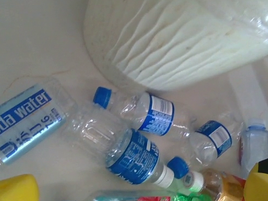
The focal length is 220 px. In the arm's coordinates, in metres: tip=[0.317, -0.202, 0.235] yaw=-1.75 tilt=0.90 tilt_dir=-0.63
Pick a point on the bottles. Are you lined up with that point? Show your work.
Bottles: pixel (132, 155)
Spot straight below the gripper: (60, 182)
Error right in the picture ≈ 0.071 m
Error up in the picture ≈ 0.031 m
Picture right, in the arm's axes = (cos(yaw), sin(yaw)) = (cos(-1.75), sin(-1.75)) = (-0.178, -0.984)
Picture up, in the arm's axes = (-sin(yaw), cos(yaw)) = (0.984, -0.178)
Move = error right × picture right + error up × picture up = 0.071 × (-0.178, -0.984) + 0.031 × (0.984, -0.178) = (0.018, -0.075) m
New position = tip + move = (0.317, -0.202) + (0.018, -0.075) = (0.335, -0.277) m
Distance to move = √(0.018² + (-0.075)²) = 0.077 m
Lined up (within 0.02 m)? 0.077 ≥ 0.02, so no
